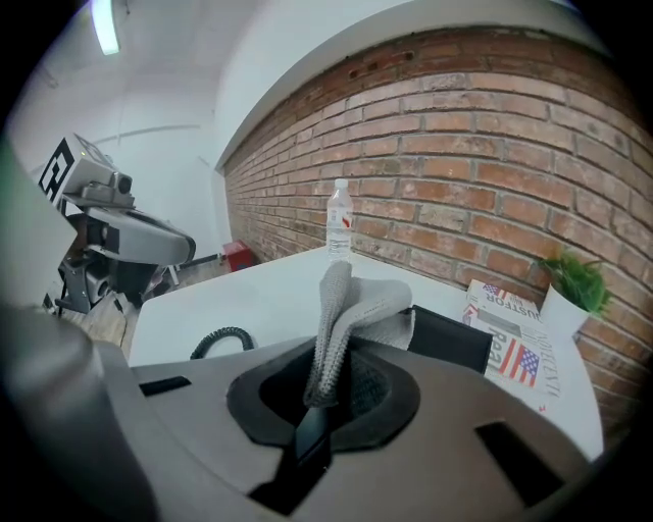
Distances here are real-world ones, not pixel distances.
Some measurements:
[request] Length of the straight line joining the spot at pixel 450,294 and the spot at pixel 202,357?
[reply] Around 47.8 centimeters, point to point.
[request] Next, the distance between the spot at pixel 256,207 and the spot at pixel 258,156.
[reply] Roughly 38.5 centimeters.
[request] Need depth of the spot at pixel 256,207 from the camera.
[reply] 112.5 centimeters or so.
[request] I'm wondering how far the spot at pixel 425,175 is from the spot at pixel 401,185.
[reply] About 6.8 centimeters apart.
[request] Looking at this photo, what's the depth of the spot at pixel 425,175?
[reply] Close to 30.9 centimeters.
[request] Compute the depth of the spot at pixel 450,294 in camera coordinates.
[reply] 29.9 centimeters or so.
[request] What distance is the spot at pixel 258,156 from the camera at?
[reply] About 91.9 centimeters from the camera.
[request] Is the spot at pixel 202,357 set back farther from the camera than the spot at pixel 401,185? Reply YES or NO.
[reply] NO
